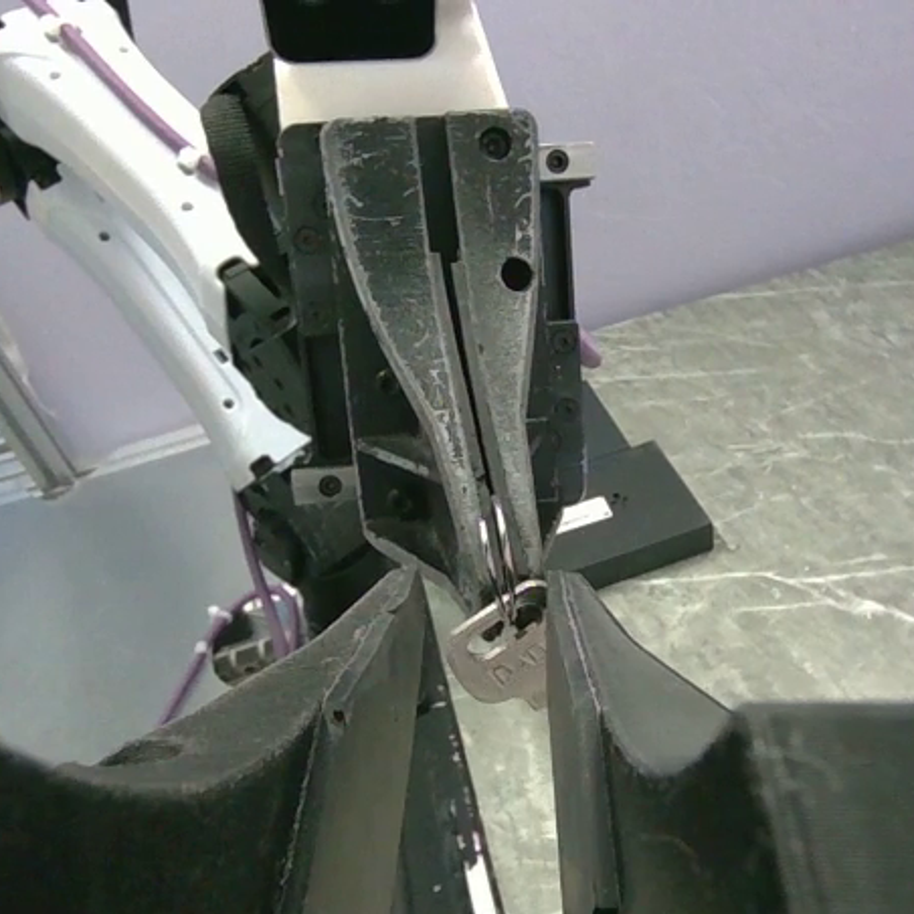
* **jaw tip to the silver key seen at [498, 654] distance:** 1.5 cm
